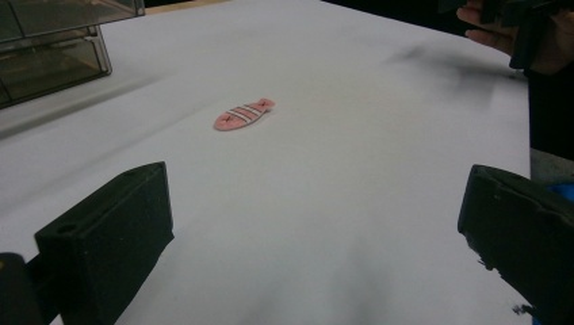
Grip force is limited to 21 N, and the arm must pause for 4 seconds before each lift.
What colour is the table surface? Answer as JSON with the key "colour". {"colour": "white"}
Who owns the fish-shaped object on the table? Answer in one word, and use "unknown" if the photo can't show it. Unknown
Find the depth of the point at (330, 96). Answer in a sentence. It's 299 millimetres away.
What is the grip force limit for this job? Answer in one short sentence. The grip force limit is 21 N.
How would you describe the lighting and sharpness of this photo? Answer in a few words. Dim and slightly soft
So how far away from us is the pink fish at (243, 114) in this picture? Tell me briefly. Estimated at 253 millimetres.
Which is farther from the spot the photo was taken from, the point at (378, 159) or the point at (194, 283)? Answer in a sentence. It's the point at (378, 159).
Let me know the depth of the point at (119, 76). Tell me briefly. Around 283 millimetres.
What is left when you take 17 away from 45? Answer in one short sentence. Taking 17 away from 45 leaves 28.
